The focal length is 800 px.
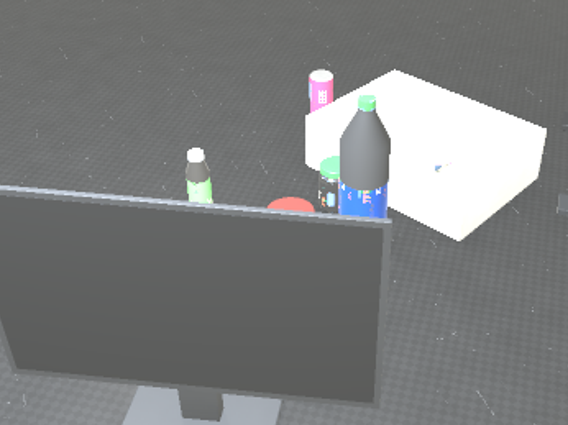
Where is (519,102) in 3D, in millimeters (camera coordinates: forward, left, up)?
(1941, -587, 276)

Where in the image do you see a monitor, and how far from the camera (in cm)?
(184,312), 102.9 cm

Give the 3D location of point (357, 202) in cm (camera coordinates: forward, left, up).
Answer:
(139.0, -12.8, 1.7)

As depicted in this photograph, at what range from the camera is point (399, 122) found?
186.5cm

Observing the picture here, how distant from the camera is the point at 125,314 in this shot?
3.441 ft

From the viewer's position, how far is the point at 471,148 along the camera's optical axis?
157.6 cm

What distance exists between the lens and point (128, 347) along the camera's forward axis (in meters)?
1.085

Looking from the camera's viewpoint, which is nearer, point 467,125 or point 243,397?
point 243,397

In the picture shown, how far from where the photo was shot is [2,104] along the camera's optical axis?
1972mm

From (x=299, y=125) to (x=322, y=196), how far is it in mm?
347

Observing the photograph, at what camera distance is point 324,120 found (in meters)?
1.693

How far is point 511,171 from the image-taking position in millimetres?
1547

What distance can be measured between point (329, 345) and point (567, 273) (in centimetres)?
60.9

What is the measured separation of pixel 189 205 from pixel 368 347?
0.955ft

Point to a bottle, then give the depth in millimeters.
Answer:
[197, 178], 1528 millimeters

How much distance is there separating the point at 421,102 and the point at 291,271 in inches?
37.55

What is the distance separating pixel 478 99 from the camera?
1.958m
